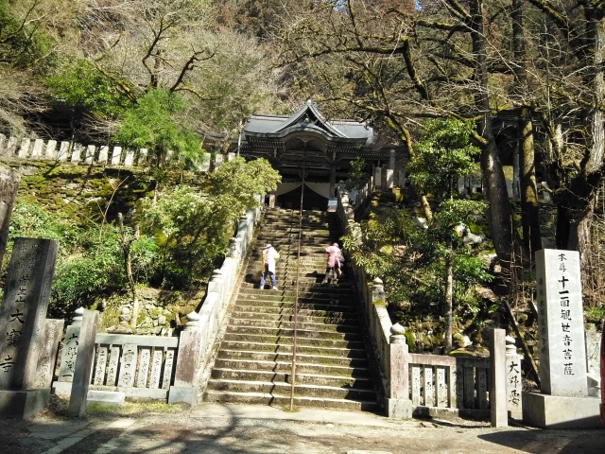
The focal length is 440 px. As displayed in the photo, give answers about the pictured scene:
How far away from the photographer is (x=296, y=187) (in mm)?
23141

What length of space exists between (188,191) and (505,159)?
1497 centimetres

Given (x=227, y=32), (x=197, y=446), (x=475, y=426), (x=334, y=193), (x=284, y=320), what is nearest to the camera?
(x=197, y=446)

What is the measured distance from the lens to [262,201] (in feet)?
53.6

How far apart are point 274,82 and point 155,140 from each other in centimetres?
2042

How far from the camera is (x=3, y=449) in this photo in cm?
422

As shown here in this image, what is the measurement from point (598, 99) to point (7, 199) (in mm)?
10117

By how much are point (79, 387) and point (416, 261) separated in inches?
245

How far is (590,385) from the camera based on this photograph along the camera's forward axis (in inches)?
271

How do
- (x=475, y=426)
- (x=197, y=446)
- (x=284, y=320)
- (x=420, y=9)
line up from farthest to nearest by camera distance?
1. (x=420, y=9)
2. (x=284, y=320)
3. (x=475, y=426)
4. (x=197, y=446)

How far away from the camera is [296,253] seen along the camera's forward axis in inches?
520

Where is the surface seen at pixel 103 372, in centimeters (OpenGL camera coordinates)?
(-321, -234, -707)

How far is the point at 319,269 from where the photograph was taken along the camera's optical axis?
40.3 ft

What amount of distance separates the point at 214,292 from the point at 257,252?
4425 mm

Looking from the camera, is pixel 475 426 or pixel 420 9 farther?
pixel 420 9

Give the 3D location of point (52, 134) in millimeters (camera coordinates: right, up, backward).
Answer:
(-11940, 4401, -20938)

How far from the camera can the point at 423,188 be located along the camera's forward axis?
895cm

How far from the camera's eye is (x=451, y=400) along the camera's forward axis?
6898 millimetres

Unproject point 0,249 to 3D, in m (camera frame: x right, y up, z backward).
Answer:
(-2.86, -0.21, -4.15)

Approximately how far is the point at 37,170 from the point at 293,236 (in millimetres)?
9559

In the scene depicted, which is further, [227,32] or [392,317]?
[227,32]

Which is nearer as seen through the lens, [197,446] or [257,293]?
[197,446]

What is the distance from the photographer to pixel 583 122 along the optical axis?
10.2 metres
